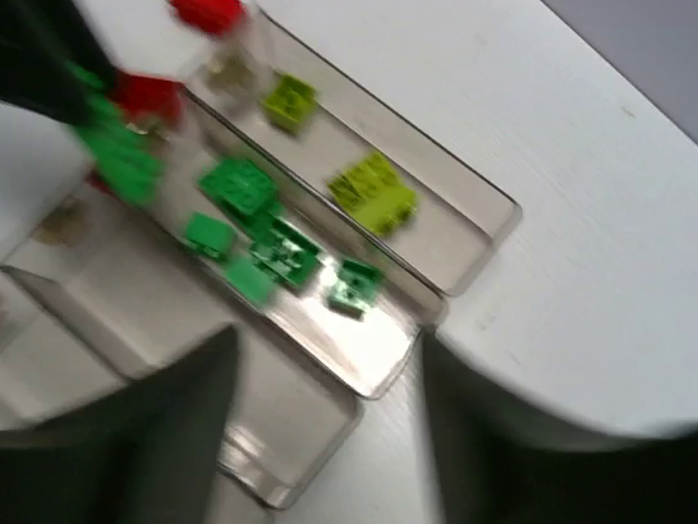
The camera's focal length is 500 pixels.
Q1. Relative distance to fingertips: is the small green lego at (209,234) or the red lego at (202,4) closer? Tell me briefly.
A1. That would be the small green lego.

